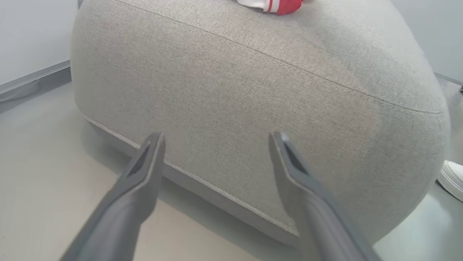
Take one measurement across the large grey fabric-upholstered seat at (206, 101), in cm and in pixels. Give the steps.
True span ≈ 53.2 cm
Edges: (74, 92), (450, 120)
Apparent span = √((450 − 74)² + (120 − 92)²) = 377 px
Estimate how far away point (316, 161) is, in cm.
29.4
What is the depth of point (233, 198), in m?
0.39
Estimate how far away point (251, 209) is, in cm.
37.9
